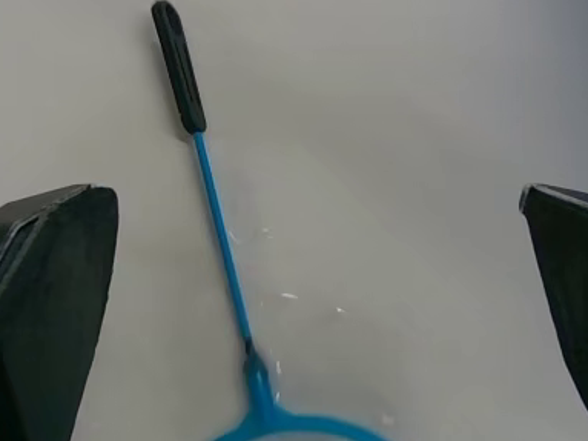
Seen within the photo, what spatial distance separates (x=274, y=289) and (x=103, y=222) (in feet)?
0.20

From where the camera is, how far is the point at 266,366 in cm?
13.7

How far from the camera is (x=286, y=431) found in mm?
133

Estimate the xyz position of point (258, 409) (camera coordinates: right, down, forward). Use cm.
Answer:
(-0.8, 4.2, 13.4)

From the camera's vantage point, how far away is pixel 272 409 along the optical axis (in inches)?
5.29

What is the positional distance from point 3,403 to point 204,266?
0.276 feet

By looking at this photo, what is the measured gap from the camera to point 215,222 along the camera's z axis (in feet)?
0.49

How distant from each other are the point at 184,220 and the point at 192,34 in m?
0.06

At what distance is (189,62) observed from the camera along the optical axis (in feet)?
0.54

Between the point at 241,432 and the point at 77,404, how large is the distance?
0.06 m

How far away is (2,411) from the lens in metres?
0.06

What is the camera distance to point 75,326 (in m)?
0.08

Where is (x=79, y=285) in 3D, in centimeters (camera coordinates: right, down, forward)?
(-2.9, 0.9, 8.1)

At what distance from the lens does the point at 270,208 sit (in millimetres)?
153

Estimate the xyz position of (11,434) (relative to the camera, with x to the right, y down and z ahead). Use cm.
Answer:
(-3.0, 2.3, 6.4)

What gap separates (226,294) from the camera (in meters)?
0.14
